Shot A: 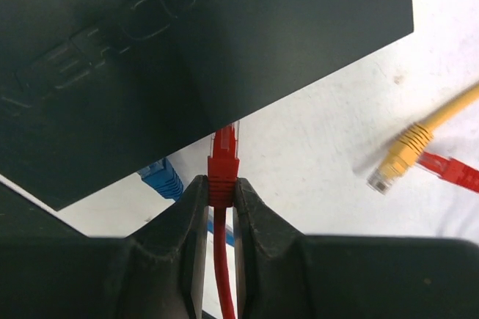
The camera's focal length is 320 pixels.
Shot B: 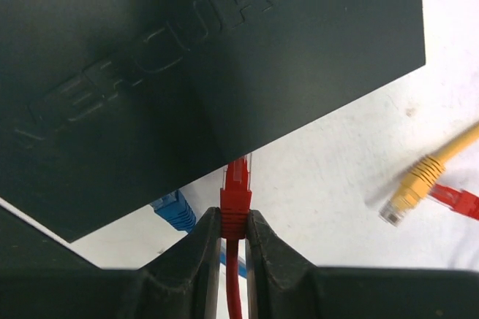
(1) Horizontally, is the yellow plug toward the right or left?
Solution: right
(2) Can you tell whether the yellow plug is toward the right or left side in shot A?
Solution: right
